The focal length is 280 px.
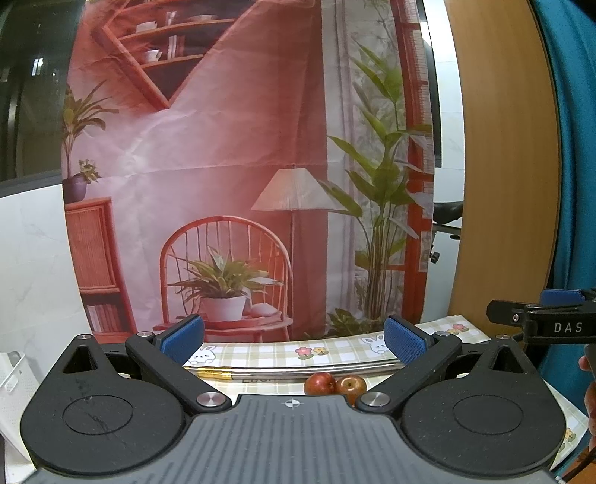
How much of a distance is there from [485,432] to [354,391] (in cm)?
46.7

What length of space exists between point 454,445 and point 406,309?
3.226 feet

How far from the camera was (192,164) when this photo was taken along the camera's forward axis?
71.5 centimetres

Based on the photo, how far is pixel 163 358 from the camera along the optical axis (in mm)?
75

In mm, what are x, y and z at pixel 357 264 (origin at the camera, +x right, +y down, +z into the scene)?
(205, 49, 861)

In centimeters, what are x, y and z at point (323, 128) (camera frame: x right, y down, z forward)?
(8.7, -34.8, 73.9)

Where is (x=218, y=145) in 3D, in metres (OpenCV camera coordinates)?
(-0.208, -0.290, 0.712)

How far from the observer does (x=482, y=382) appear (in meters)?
0.055

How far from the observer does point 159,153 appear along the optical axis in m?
0.693

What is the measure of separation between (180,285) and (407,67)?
1.026 meters

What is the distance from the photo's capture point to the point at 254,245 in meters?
0.798

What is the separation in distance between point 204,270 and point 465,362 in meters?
0.788

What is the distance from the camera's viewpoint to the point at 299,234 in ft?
2.657

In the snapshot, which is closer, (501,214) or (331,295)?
(501,214)

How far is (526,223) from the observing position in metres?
0.549

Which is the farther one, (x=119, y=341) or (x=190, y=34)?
(x=119, y=341)

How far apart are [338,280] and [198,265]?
43.7cm

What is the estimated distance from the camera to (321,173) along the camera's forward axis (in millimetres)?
773

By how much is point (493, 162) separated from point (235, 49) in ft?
2.647

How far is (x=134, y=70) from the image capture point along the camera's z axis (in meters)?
0.611
